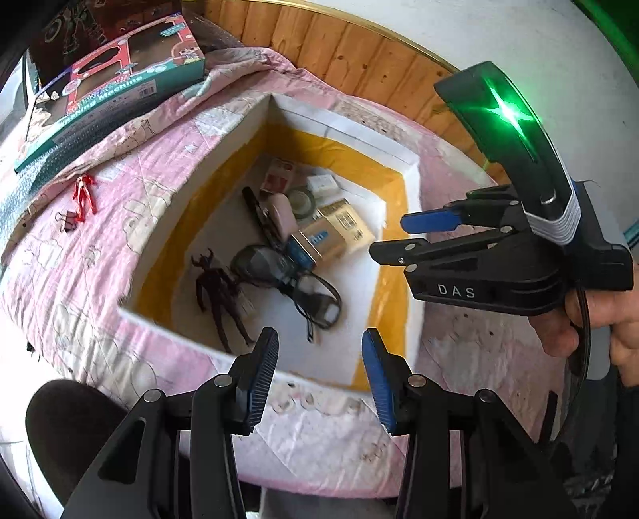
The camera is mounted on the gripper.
Please identify which of point (397, 220) and point (344, 102) is nearest the camera. Answer: point (397, 220)
